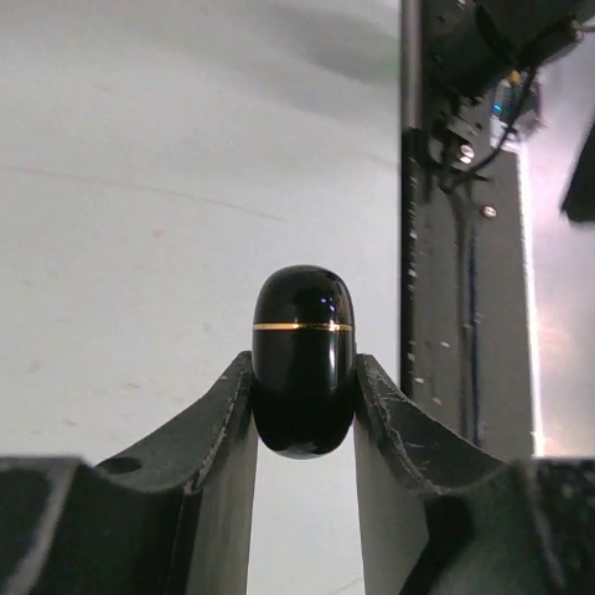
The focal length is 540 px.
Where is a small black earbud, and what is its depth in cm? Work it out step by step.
Pixel: (303, 393)
Endpoints: (304, 265), (304, 458)
Apparent size = 458 − 265 = 193 px
Real size ≈ 4.2 cm
Distance from the camera = focal length × real size ÷ apparent size = 540 × 4.2 ÷ 193 = 11.8 cm
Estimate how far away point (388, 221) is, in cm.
42.6
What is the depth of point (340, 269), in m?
0.398
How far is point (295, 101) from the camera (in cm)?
41.6
